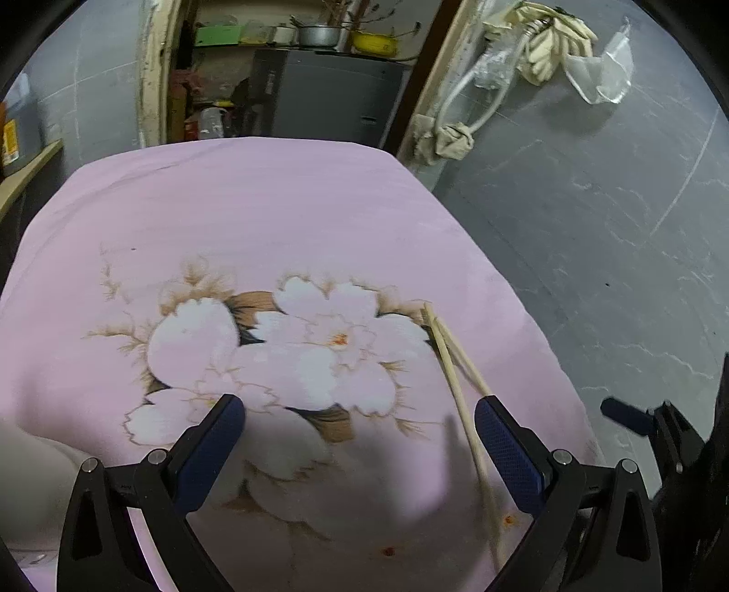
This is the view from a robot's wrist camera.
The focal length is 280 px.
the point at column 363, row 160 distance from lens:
31.3 centimetres
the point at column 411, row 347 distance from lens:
16.4 centimetres
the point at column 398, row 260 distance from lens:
21.1 centimetres
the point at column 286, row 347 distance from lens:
13.9 centimetres
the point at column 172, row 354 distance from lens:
11.6 centimetres
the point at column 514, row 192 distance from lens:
59.8 centimetres
